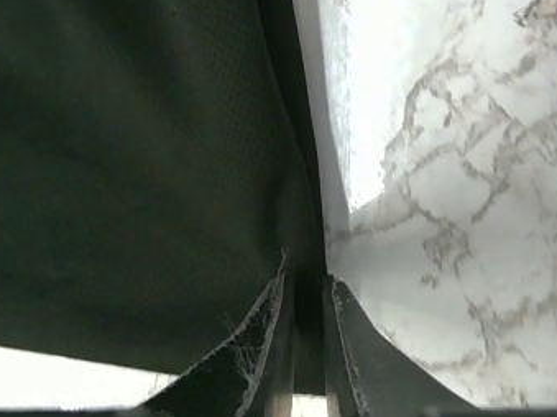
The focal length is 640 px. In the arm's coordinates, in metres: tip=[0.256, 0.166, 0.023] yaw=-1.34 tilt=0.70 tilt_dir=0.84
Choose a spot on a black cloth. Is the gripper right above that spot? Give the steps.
Black cloth: pixel (53, 146)
Spot straight below the gripper: (328, 275)
Offset right in the picture ≈ -0.066 m
Offset up in the picture ≈ 0.031 m
Picture right, in the arm's axes = (cos(yaw), sin(yaw)) = (cos(-1.34), sin(-1.34)) = (0.229, -0.973)
Picture up, in the arm's axes = (-sin(yaw), cos(yaw)) = (0.973, 0.229)
Move = offset right × picture right + offset up × picture up = -0.066 × (0.229, -0.973) + 0.031 × (0.973, 0.229) = (0.015, 0.071) m
New position = tip + move = (0.256, 0.166) + (0.015, 0.071) = (0.271, 0.237) m
Length of the move = √(0.015² + 0.071²) = 0.073 m
Lined up (within 0.02 m)? 0.073 ≥ 0.02, so no
